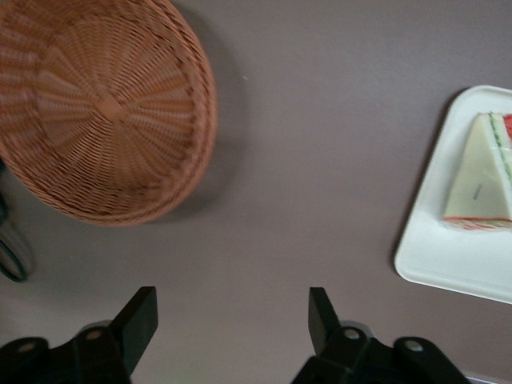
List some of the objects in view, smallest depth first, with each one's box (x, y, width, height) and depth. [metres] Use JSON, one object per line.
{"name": "wrapped sandwich", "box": [444, 113, 68, 117], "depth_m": 0.368}
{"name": "brown wicker basket", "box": [0, 0, 217, 226], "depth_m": 0.404}
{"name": "white plastic tray", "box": [395, 86, 117, 217], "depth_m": 0.429}

